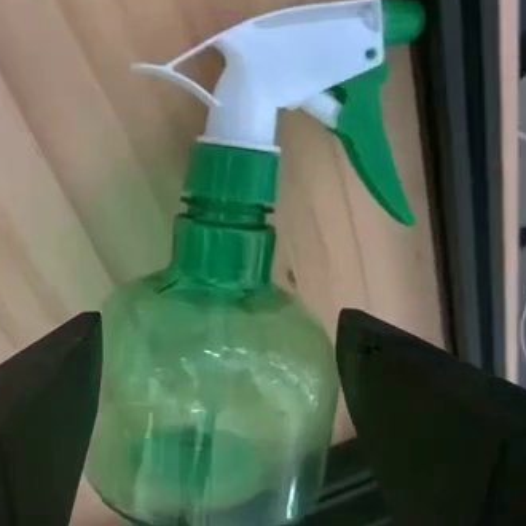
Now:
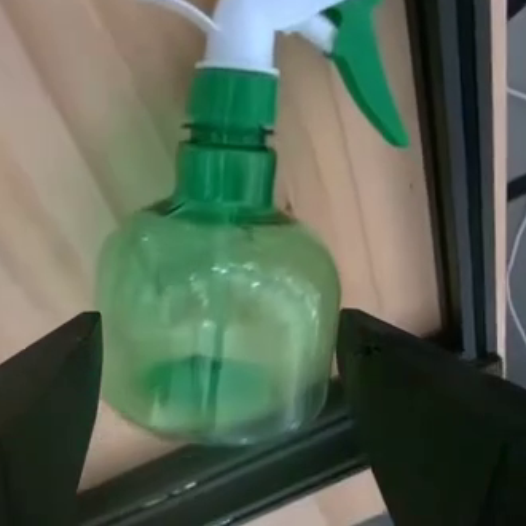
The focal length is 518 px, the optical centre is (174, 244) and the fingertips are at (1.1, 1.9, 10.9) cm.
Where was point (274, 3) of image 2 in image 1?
[278, 81]
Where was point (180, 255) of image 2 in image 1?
[173, 334]
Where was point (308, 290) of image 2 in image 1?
[305, 376]
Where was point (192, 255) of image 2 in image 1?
[185, 335]
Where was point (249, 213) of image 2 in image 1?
[245, 293]
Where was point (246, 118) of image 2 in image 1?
[245, 197]
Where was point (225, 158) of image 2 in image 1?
[222, 236]
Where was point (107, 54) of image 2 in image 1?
[105, 122]
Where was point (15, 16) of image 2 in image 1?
[12, 83]
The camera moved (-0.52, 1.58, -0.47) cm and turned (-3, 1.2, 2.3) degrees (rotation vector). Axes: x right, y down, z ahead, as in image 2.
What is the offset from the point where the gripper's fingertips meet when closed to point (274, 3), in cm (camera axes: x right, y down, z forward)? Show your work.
Match in image 1: (278, 81)
Lens distortion: small
Corrected for the turn = (278, 81) rotated by (3, -1.2, -2.3) degrees = (261, 47)
Parallax in y = 47 - 3 = 44 px
Pixels from centre = 47 - 244 = -197 px
Depth = (focal length × move down - pixels from centre × move ahead) / parallax = (518 × 1.58 - (-197) × (-0.47)) / 44 = (818.44 - 92.59) / 44 = 725.85 / 44 = 16.5 cm
Right of the camera = (x - centre x) × depth / focal length = (274 - 174) × 16.5 / 518 = 3.2 cm
Down from the camera = (y - centre y) × depth / focal length = (3 - 244) × 16.5 / 518 = -7.7 cm
From the fingertips = (right, down, depth) - fingertips = (3.2, -7.7, 16.5) - (1.1, 1.9, 10.9) = (2.1, -9.6, 5.6) cm
Between the fingers? no
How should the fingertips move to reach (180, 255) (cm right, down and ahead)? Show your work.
Match in image 1: (173, 334)
Lens distortion: small
Corrected for the turn = (173, 334) rotated by (3, -1.2, -2.3) degrees = (165, 306)
Parallax in y = 306 - 255 = 51 px
Pixels from centre = 306 - 244 = 62 px
Depth = (focal length × move down - pixels from centre × move ahead) / parallax = (518 × 1.58 - 62 × (-0.47)) / 51 = (818.44 - (-29.14)) / 51 = 847.58 / 51 = 16.6 cm
Right of the camera = (x - centre x) × depth / focal length = (180 - 174) × 16.6 / 518 = 0.2 cm
Down from the camera = (y - centre y) × depth / focal length = (255 - 244) × 16.6 / 518 = 0.4 cm
From the fingertips = (right, down, depth) - fingertips = (0.2, 0.4, 16.6) - (1.1, 1.9, 10.9) = (-0.9, -1.5, 5.7) cm
Between the fingers? no
